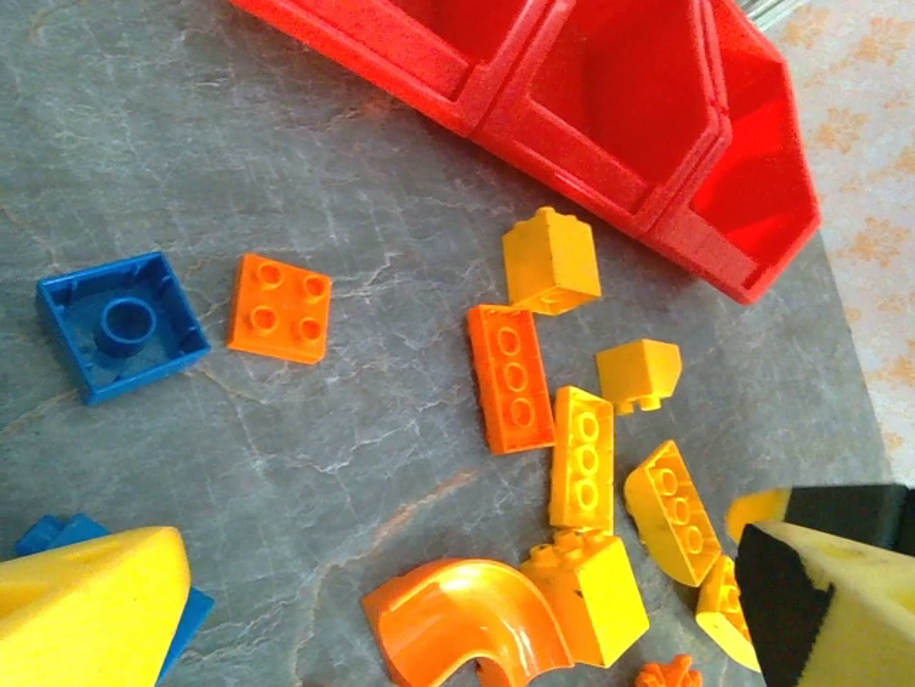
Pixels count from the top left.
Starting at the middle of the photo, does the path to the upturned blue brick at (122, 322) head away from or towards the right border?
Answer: away from
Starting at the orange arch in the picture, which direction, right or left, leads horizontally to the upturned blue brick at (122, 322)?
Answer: left
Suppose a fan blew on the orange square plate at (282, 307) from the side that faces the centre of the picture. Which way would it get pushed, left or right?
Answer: left
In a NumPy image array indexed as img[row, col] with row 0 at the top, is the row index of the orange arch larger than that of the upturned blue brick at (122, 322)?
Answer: yes
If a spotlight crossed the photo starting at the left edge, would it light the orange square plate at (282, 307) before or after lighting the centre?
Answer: before
